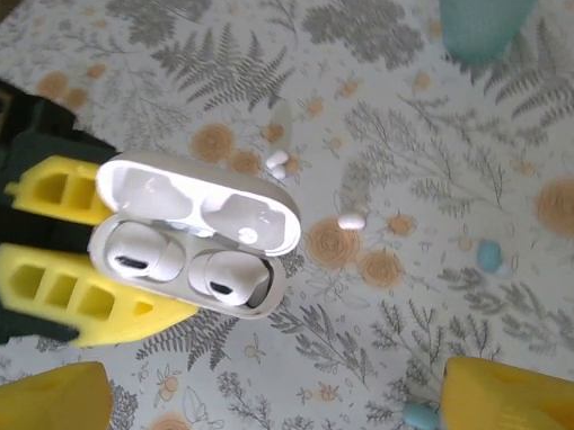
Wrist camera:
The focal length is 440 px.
Is point (159, 280) further back in the scene than point (512, 63)? no
How do the white charging case near (190, 244) and point (511, 214) compare, which is closer to the camera? The white charging case near (190, 244) is closer.
Could you estimate how far point (504, 70) is from the camera? Depth: 373 mm.
For point (10, 317) and point (244, 68), whose distance to the camera is larger? Point (244, 68), by depth.
